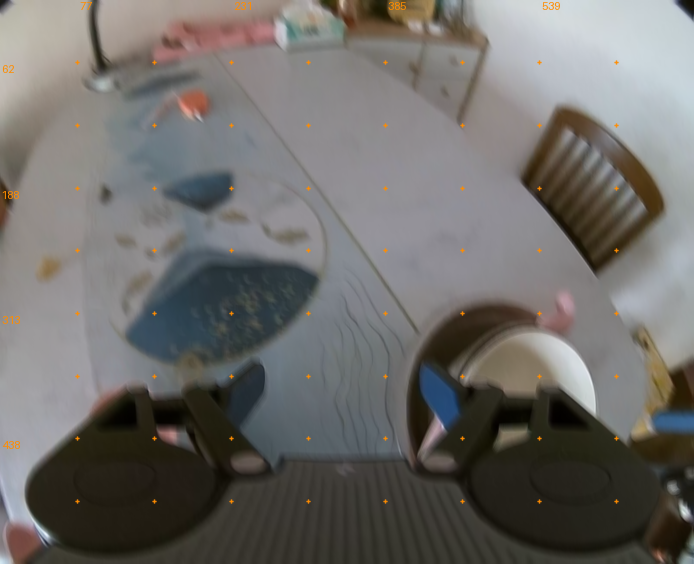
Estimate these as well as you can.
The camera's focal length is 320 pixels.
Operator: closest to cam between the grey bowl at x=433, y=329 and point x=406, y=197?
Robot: The grey bowl at x=433, y=329.
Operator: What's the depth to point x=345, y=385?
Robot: 10.4 inches.
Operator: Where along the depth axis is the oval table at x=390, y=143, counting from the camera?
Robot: 17.5 inches.
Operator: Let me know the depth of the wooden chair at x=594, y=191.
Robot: 30.8 inches.
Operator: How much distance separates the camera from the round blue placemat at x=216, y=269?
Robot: 12.0 inches.
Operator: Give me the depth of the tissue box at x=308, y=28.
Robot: 24.1 inches.
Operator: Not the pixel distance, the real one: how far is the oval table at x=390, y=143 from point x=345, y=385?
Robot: 13.9 inches.
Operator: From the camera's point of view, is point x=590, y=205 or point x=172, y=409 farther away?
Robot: Point x=590, y=205.
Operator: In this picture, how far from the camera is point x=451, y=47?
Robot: 33.2 inches.
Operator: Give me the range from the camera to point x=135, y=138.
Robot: 16.3 inches.
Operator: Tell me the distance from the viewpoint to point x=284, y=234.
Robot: 13.3 inches.
